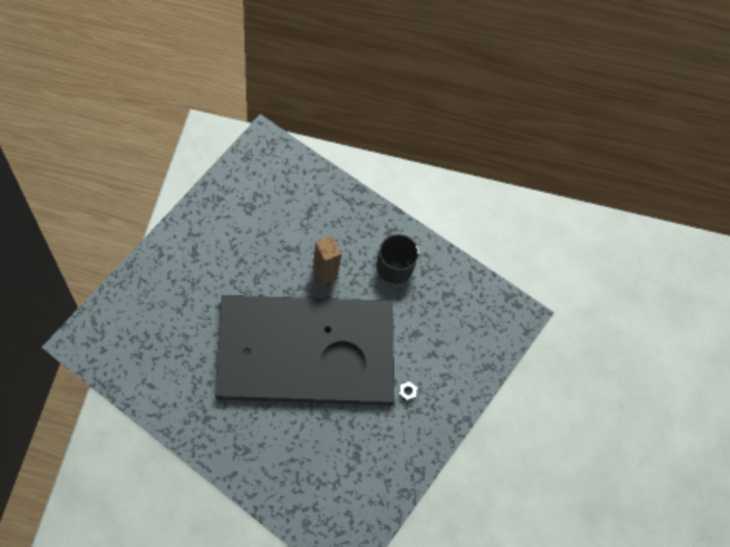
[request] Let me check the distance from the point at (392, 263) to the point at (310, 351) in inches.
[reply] 5.5
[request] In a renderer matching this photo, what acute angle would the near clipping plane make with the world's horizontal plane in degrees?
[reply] 24
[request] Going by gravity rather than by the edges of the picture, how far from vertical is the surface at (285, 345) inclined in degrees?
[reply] 90
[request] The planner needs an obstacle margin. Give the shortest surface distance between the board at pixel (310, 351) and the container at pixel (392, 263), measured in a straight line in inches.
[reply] 1.0
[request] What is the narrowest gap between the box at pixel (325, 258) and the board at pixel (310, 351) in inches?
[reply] 0.8
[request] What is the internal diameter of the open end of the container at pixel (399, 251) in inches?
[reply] 1.5
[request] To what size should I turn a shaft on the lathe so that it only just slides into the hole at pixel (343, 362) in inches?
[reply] 1.8
